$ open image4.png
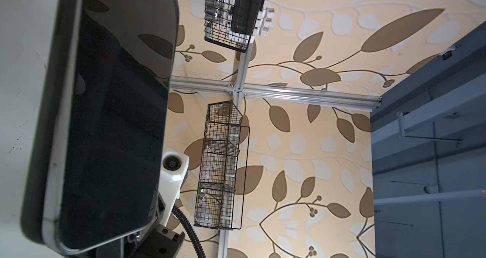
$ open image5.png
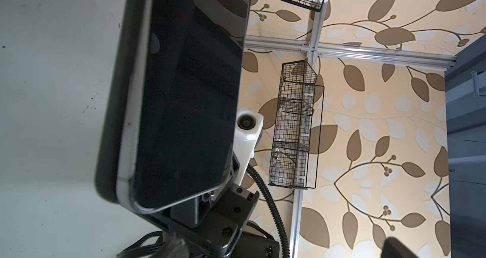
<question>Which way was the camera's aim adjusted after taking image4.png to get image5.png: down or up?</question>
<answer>Down</answer>
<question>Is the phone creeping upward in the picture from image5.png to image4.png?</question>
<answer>No</answer>
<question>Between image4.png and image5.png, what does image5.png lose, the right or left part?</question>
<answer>Right</answer>
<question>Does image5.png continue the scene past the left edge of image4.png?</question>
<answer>Yes</answer>
